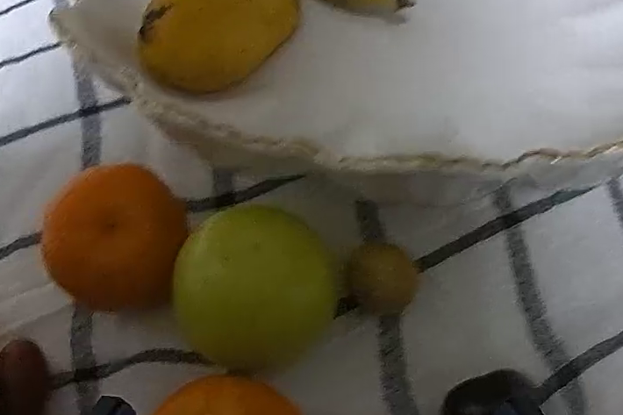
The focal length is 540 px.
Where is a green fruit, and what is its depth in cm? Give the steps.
Location: (254, 275)
Edge pixels: (196, 349), (308, 227)
Apparent size = sqrt((308 - 196)^2 + (349 - 227)^2) = 166 px
Actual size: about 4.6 cm
Depth = focal length * actual size / apparent size = 540 * 4.6 / 166 = 15.0 cm
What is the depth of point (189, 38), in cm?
17.4
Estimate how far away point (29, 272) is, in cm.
18.7
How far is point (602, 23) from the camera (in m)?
0.213
